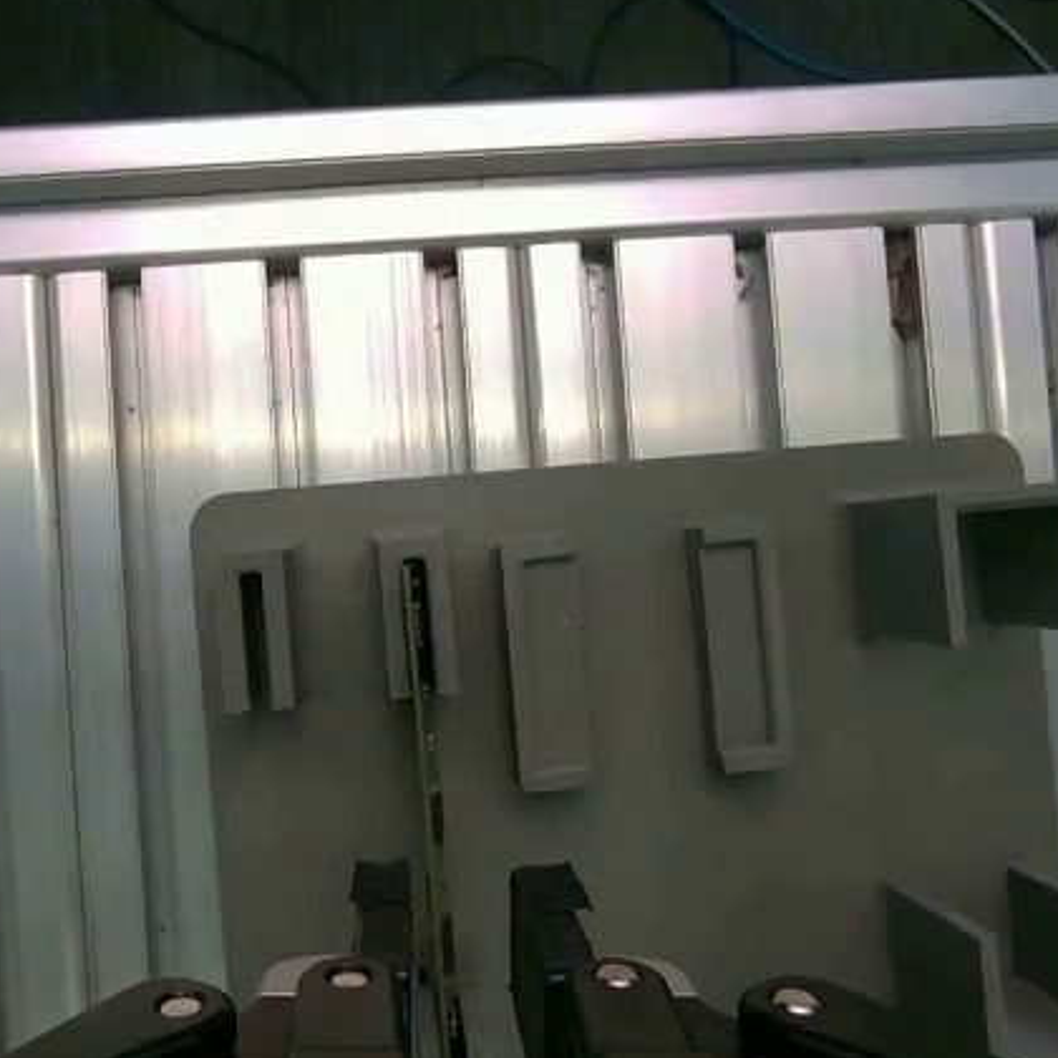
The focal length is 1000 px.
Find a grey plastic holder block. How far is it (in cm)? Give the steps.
Location: (746, 721)
Edges: (728, 523), (754, 771)
Size in the image = sqrt((754 - 728)**2 + (771 - 523)**2) = 249 px
Real size ~ 5.8 cm
Depth = focal length * real size / size in the image = 1000 * 5.8 / 249 = 23.3 cm
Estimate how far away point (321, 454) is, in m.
0.250
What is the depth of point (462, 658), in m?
0.239
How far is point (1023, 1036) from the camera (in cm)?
21.5
